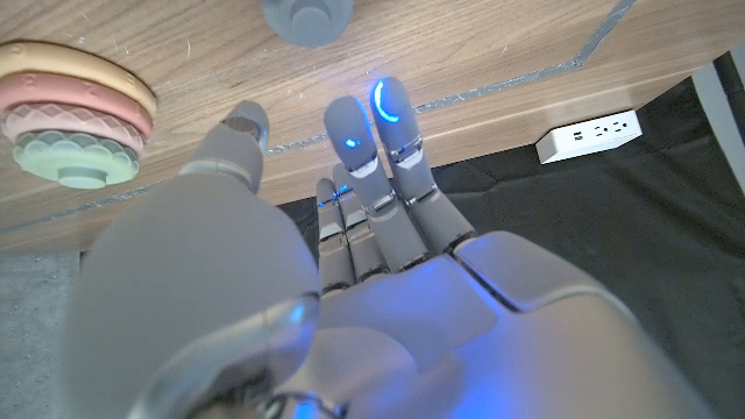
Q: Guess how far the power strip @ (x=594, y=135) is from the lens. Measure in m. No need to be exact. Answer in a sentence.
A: The power strip @ (x=594, y=135) has a depth from the camera of 0.47 m.
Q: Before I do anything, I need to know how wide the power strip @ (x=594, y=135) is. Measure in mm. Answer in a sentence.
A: The estimated width of the power strip @ (x=594, y=135) is 56 mm.
